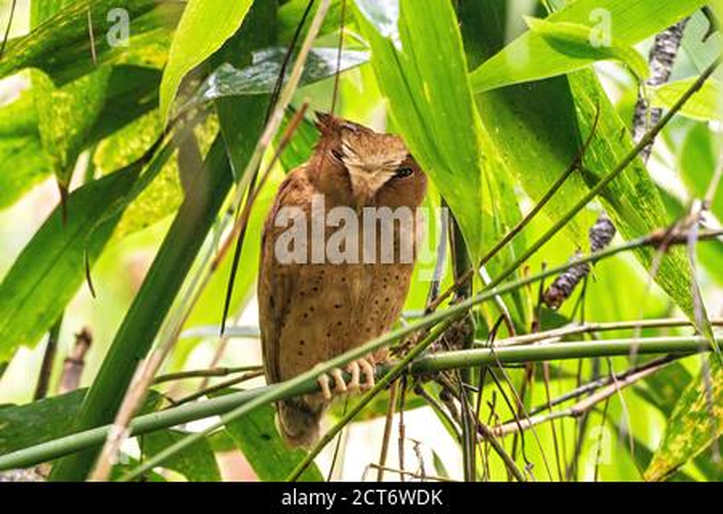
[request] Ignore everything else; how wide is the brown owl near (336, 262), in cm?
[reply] 8.3
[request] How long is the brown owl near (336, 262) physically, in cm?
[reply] 18.0
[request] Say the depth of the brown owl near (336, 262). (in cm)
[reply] 104.5
